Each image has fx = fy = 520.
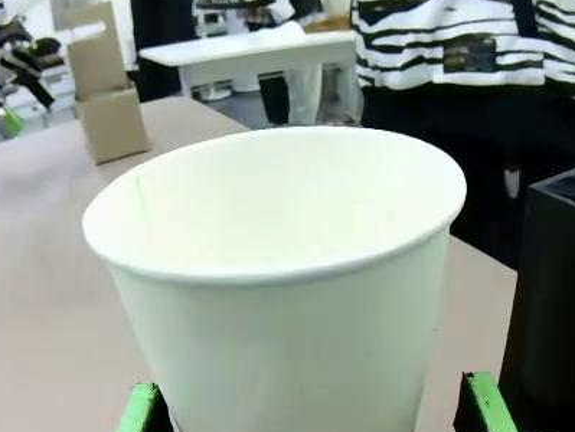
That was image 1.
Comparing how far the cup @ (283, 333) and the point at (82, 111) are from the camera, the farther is the point at (82, 111).
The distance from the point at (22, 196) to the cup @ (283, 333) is 25.8 inches.
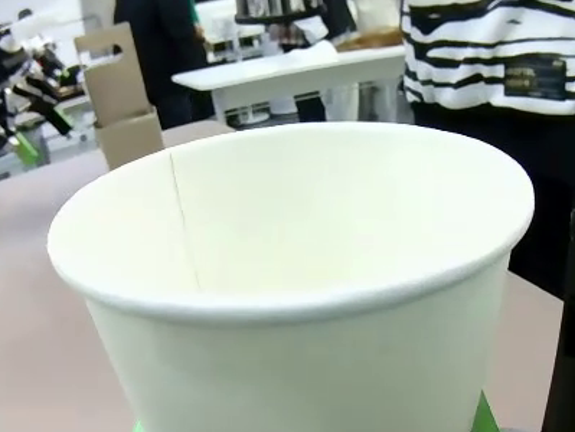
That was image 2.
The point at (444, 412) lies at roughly 3.1 inches from the camera.
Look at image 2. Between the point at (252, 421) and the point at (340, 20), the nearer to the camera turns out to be the point at (252, 421).
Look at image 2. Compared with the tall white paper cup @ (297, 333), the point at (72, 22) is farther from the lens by 222.9 inches.
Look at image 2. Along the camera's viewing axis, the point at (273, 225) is 5.6 inches out.
